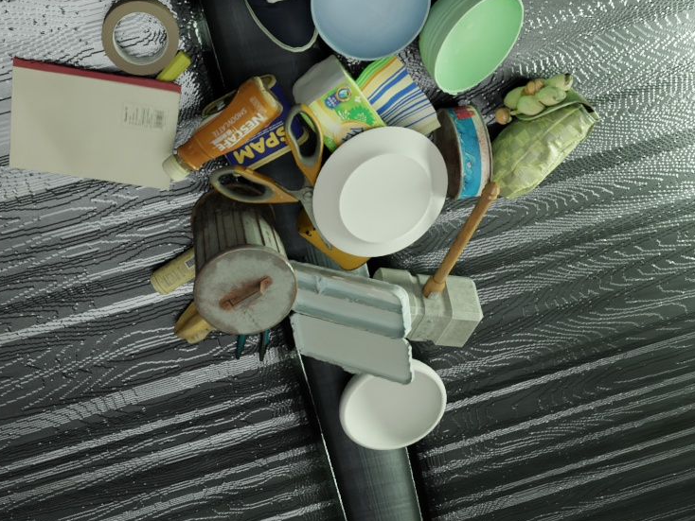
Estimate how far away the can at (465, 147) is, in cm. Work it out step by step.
Opposite edges: (453, 107), (476, 197)
Physical size ≈ 12.8 cm
Apparent size = sqrt((476 - 453)^2 + (197 - 107)^2) = 93 px
Focal length ≈ 870 px
Depth = focal length * physical size / apparent size = 870 * 12.8 / 93 = 119.7 cm
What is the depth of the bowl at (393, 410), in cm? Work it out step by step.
Opposite edges: (339, 405), (446, 405)
Physical size ≈ 17.5 cm
Apparent size = 446 - 339 = 107 px
Depth = focal length * physical size / apparent size = 870 * 17.5 / 107 = 142.3 cm
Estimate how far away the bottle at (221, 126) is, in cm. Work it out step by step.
Opposite edges: (165, 172), (273, 84)
Physical size ≈ 17.6 cm
Apparent size = sqrt((273 - 165)^2 + (172 - 84)^2) = 139 px
Depth = focal length * physical size / apparent size = 870 * 17.6 / 139 = 110.2 cm
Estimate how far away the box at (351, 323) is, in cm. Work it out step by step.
Opposite edges: (292, 262), (406, 383)
Physical size ≈ 24.7 cm
Apparent size = sqrt((406 - 292)^2 + (383 - 262)^2) = 166 px
Depth = focal length * physical size / apparent size = 870 * 24.7 / 166 = 129.5 cm
